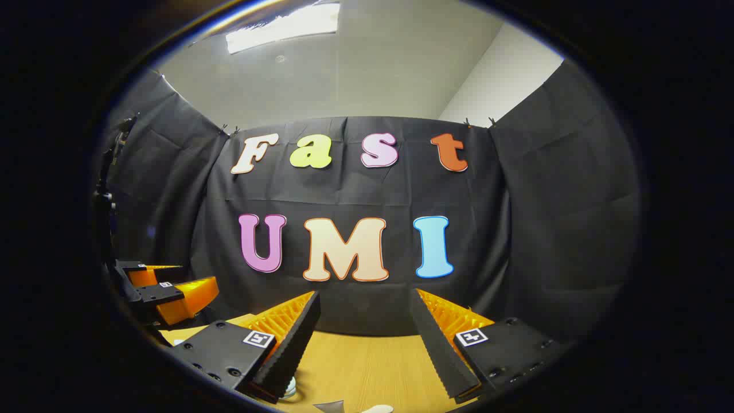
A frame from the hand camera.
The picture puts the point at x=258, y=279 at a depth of seventy centimetres.
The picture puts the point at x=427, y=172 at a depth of eighty-eight centimetres.
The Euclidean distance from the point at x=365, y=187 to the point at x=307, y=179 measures thirty centimetres.
